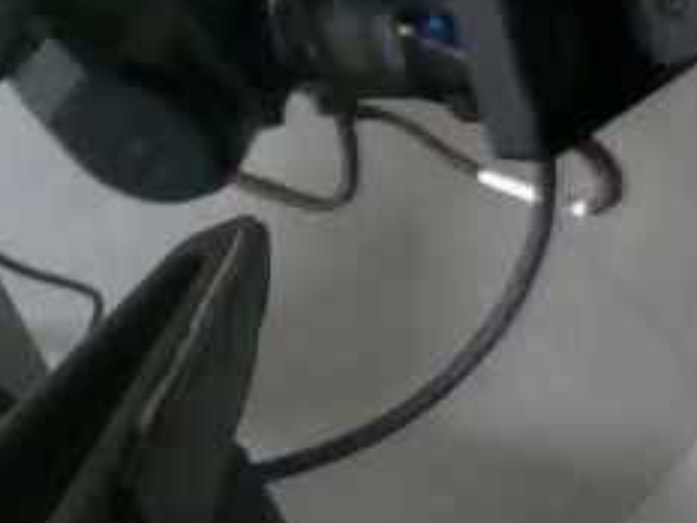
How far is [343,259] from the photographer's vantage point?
2.472 ft

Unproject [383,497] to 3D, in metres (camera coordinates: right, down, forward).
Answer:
(0.032, 0.199, 0.851)

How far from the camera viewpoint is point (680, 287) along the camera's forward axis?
851 mm

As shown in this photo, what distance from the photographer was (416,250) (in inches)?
30.16

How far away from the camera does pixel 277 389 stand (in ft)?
2.58

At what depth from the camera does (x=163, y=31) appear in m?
0.34

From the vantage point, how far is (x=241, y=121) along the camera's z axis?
34.9 centimetres

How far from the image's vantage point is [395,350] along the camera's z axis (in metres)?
0.80

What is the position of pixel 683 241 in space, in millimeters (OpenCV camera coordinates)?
(292, -18, 832)

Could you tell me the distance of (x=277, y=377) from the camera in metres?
0.79

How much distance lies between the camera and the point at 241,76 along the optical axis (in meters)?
0.35
